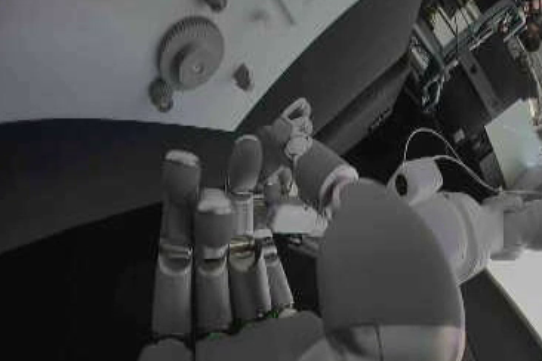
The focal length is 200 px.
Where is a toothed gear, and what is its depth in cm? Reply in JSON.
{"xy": [191, 51], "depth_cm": 13.0}
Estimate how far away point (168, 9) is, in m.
0.101
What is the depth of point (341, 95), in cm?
55.6
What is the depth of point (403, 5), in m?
0.286
